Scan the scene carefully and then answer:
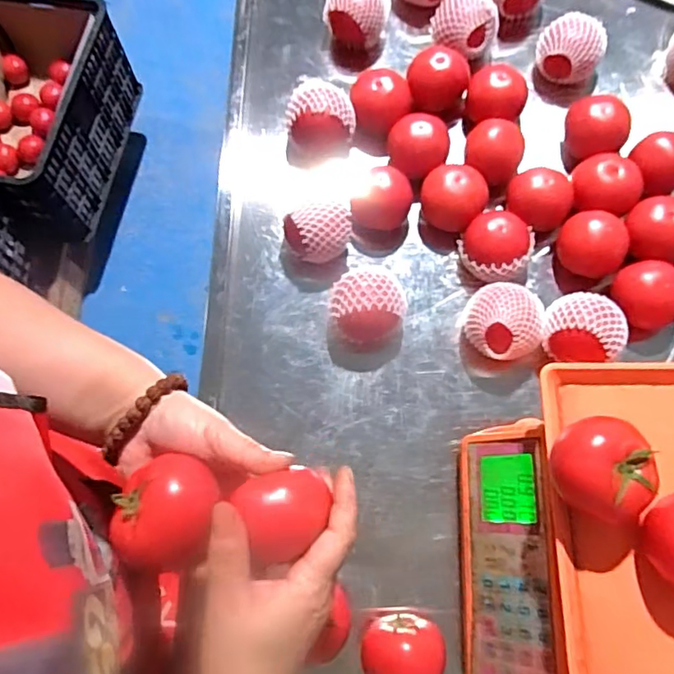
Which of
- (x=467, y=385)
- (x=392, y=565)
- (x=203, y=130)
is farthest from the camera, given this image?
(x=203, y=130)

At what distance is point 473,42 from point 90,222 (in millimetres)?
1020

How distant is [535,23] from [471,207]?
308mm

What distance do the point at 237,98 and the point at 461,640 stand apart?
60.7 centimetres

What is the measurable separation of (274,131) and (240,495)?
0.48m

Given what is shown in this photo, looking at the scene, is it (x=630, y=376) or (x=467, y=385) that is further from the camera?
(x=467, y=385)

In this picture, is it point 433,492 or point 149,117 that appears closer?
point 433,492

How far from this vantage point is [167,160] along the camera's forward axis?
5.214 feet

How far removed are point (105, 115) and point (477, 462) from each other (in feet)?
4.18

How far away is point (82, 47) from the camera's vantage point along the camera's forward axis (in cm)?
124.7

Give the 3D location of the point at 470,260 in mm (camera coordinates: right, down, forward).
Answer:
(137, -78, 580)

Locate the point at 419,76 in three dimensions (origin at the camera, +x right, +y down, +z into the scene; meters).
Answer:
(0.093, -0.292, 0.635)

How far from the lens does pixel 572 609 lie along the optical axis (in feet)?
1.27

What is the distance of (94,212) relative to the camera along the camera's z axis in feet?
4.46

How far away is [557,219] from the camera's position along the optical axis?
0.59m

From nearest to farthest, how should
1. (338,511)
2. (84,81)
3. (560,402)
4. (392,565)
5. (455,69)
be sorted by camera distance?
(338,511), (560,402), (392,565), (455,69), (84,81)

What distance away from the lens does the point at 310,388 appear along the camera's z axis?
22.41 inches

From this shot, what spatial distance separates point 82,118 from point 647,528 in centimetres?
131.9

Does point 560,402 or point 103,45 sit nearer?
point 560,402

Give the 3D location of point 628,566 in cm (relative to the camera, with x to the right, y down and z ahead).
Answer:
(20.8, 16.4, 40.5)

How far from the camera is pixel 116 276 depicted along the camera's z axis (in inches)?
57.75

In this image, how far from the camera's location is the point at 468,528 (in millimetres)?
498

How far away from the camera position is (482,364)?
602mm
